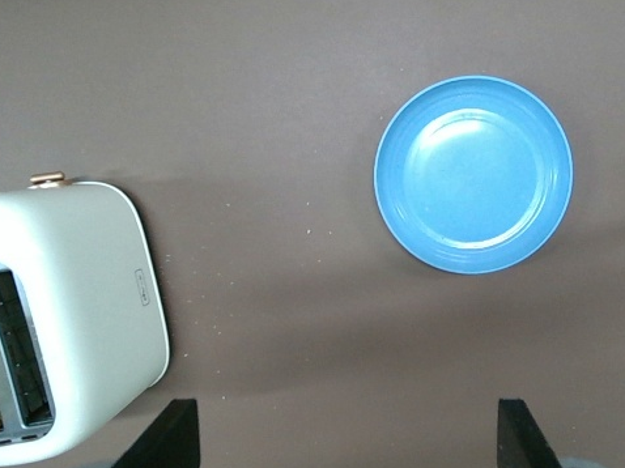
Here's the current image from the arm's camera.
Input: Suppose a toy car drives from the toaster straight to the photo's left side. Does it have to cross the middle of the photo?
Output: no
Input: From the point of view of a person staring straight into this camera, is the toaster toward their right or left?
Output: right
